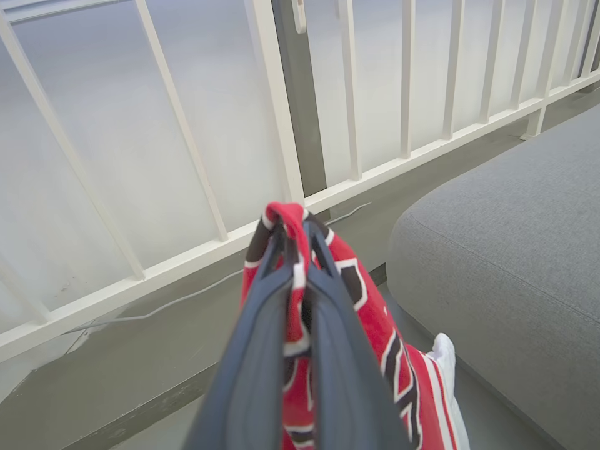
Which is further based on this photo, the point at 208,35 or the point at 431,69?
the point at 431,69

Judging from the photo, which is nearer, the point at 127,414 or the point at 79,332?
the point at 127,414

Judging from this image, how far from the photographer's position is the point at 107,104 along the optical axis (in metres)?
0.645

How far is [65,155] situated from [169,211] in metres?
0.387

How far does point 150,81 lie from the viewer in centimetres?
66.4

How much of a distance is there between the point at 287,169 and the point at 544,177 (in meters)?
0.498

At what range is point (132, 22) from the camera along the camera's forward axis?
0.593 meters

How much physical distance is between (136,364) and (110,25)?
0.747 m

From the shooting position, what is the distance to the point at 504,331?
0.455 m

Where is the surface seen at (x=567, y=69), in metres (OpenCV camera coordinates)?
(1.112, -0.646, 1.217)

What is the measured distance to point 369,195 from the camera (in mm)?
1112

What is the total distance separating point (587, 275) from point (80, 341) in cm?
104.8

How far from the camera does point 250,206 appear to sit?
3.187 ft

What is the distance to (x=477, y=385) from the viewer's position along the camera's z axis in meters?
0.616

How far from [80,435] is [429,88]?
132.0 centimetres

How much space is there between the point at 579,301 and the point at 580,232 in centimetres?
11.4

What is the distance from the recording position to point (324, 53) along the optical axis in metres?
0.839

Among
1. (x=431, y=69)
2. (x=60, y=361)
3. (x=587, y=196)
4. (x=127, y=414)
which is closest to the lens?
(x=587, y=196)

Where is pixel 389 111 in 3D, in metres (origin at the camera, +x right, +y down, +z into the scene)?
(0.314, -0.398, 1.052)

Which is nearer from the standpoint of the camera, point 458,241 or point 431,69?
point 458,241

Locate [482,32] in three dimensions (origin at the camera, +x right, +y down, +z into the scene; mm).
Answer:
(593, -625, 956)

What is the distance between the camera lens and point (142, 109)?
686mm

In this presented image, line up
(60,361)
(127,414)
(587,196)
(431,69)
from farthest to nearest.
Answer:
(431,69) → (60,361) → (127,414) → (587,196)
